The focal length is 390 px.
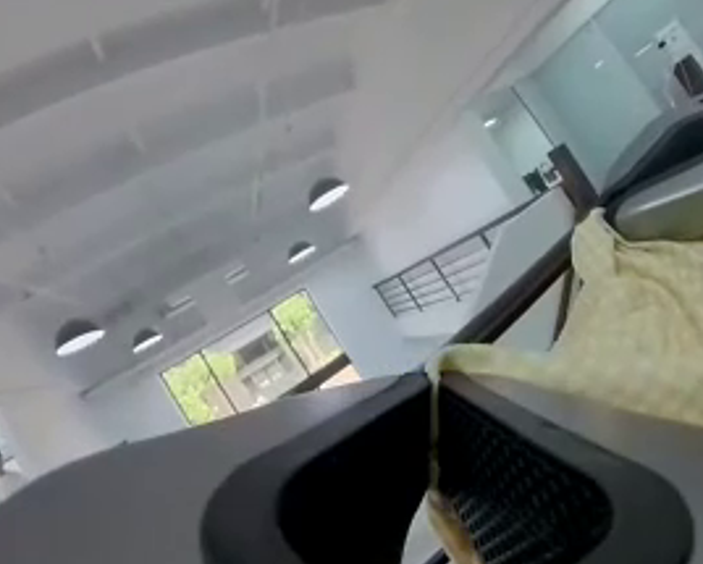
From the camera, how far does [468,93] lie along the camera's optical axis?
12.225ft

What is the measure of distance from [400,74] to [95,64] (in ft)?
11.104

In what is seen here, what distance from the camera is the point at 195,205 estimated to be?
220.05 inches

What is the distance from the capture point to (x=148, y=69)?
121.35 inches

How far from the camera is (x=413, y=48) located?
3.998m

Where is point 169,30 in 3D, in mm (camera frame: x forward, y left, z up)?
(2797, 1625, 1987)

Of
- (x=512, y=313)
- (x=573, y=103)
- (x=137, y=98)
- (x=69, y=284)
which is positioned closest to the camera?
(x=512, y=313)

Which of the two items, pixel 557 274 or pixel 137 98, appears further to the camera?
pixel 137 98

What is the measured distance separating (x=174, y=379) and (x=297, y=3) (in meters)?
7.153

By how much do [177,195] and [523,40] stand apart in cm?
462.8

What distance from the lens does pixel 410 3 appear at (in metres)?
3.612

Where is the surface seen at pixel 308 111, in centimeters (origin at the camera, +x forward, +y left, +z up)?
(496.5, 63.6, 223.2)

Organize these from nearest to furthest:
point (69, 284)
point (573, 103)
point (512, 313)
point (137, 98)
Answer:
point (512, 313) < point (137, 98) < point (573, 103) < point (69, 284)

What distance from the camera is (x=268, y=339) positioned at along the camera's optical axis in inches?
318.83

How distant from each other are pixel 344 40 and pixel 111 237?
159.61 inches

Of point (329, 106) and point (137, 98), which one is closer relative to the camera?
point (137, 98)

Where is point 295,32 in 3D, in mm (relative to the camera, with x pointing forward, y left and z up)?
(3573, 676, 2519)

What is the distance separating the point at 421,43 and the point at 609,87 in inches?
100.69

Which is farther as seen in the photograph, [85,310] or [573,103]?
[85,310]

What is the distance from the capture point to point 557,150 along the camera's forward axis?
3.143 metres

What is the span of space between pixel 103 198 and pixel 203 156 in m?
1.280

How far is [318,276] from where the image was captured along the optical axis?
8.002 metres

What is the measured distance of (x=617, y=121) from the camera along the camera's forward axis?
4.037 metres
